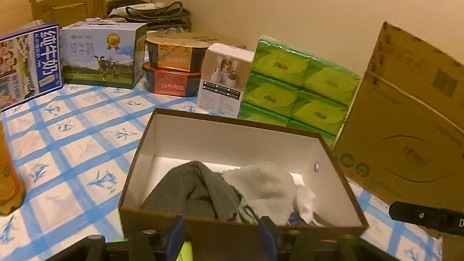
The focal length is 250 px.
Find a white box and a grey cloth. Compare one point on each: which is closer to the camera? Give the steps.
White box: at (226, 67), depth: about 62.4 cm
Grey cloth: at (193, 191), depth: about 40.5 cm
Depths: 40.5 < 62.4
Closer: grey cloth
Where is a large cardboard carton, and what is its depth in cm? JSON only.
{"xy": [174, 138], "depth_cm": 48.8}
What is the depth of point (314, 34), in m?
0.969
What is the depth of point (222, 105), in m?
0.685
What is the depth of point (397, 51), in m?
0.391
